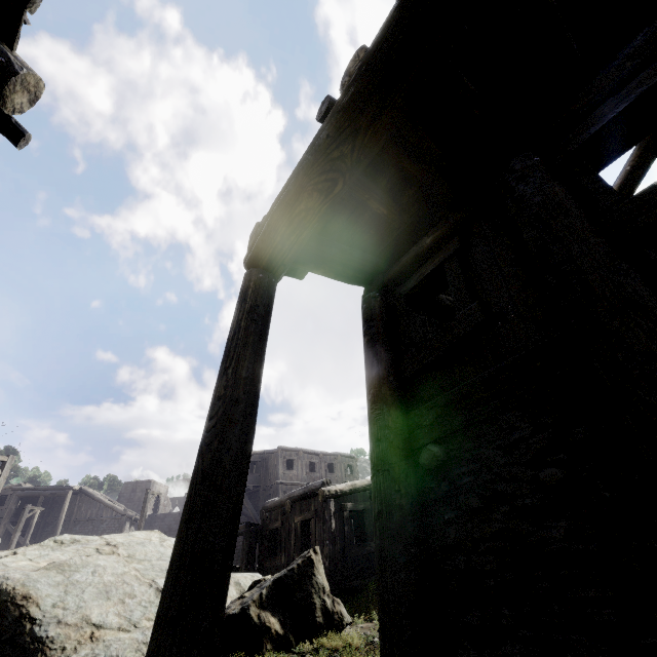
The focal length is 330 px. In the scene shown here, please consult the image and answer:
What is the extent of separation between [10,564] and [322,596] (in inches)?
221

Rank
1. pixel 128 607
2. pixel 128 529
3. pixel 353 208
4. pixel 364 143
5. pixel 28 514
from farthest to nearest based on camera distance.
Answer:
1. pixel 128 529
2. pixel 28 514
3. pixel 128 607
4. pixel 353 208
5. pixel 364 143

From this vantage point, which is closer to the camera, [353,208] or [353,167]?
[353,167]

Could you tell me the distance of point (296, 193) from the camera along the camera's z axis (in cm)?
332

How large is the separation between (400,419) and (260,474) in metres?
28.0

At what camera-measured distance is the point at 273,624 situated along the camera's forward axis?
571cm

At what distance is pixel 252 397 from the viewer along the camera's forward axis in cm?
316

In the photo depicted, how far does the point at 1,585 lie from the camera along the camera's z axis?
4992 millimetres

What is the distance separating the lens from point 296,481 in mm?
27562

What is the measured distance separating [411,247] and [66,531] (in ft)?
147

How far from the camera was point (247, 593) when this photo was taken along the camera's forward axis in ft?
20.8

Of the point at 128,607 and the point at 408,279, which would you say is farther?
the point at 128,607

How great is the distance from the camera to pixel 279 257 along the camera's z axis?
3.84 meters

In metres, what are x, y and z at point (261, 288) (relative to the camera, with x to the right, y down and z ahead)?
(-0.78, -0.46, 3.83)

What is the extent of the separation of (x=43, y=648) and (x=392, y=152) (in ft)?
26.8

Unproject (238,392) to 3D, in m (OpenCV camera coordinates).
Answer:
(-0.85, 0.61, 3.10)

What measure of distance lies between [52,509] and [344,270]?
1770 inches

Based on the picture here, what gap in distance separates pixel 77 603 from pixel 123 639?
3.16 ft

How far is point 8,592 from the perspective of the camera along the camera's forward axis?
4.96m

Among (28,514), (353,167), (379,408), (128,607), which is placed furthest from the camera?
(28,514)

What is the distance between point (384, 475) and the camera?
3635mm

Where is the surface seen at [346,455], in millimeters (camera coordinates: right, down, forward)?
(1776, 12531, 32469)

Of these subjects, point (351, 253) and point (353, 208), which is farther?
point (351, 253)
